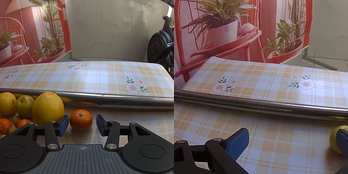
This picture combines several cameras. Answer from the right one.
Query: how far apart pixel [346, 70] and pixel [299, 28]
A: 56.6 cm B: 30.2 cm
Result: A
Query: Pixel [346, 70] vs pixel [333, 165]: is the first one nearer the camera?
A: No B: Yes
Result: A
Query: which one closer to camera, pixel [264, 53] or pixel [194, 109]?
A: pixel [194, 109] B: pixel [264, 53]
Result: A
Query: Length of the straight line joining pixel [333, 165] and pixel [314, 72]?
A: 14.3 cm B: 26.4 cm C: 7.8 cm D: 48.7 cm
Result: B
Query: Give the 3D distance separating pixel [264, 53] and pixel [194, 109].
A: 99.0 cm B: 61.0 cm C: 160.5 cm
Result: B
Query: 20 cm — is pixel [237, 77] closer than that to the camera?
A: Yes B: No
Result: B
